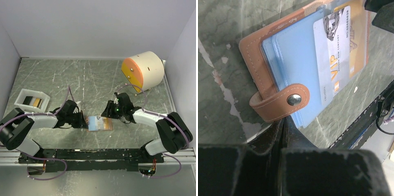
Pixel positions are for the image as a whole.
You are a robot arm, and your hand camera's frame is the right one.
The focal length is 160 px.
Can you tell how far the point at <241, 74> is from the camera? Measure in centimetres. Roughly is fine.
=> It's about 11 centimetres away.
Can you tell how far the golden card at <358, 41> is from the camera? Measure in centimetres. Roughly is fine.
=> It's about 18 centimetres away.
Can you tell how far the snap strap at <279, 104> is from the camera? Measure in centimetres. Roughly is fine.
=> It's about 11 centimetres away.
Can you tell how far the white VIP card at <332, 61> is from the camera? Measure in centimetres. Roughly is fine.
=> It's about 16 centimetres away.
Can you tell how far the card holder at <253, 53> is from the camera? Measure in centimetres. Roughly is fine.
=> It's about 10 centimetres away.
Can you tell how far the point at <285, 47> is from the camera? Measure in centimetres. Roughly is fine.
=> It's about 11 centimetres away.
